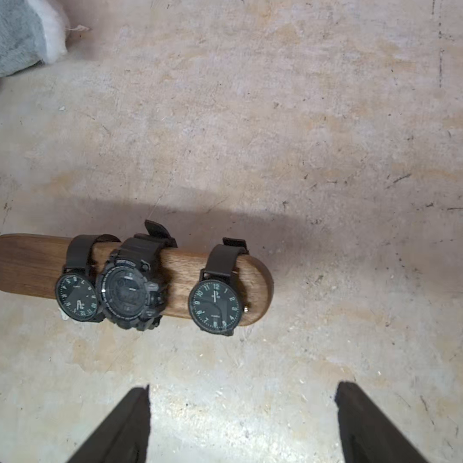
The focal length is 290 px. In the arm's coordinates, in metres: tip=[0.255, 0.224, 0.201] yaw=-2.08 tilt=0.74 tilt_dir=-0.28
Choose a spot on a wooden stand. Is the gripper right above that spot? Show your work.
Wooden stand: at (25, 267)
Going straight down, the gripper lands at: (279, 354)
Gap right in the image ≈ -0.209 m
Gap up in the image ≈ 0.067 m
Image right, in the arm's axes = (cos(yaw), sin(yaw)) = (cos(-2.08), sin(-2.08)) = (-0.487, -0.873)
Image up, in the arm's axes = (-sin(yaw), cos(yaw)) = (0.873, -0.487)
Move = gap right × image right + gap up × image up = -0.209 × (-0.487, -0.873) + 0.067 × (0.873, -0.487) = (0.160, 0.150) m
New position = tip + move = (0.255, 0.224) + (0.160, 0.150) = (0.415, 0.374) m
Distance to move = √(0.160² + 0.150²) = 0.219 m
Lined up (within 0.02 m)? 0.219 ≥ 0.02, so no
